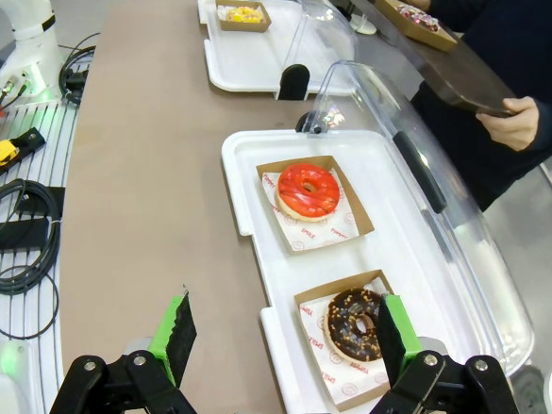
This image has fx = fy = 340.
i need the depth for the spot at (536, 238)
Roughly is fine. ~188 cm
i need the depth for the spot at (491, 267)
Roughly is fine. ~28 cm
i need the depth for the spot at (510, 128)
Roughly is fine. ~39 cm
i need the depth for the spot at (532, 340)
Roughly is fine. ~24 cm
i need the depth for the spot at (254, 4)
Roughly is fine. ~82 cm
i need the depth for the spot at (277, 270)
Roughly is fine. ~42 cm
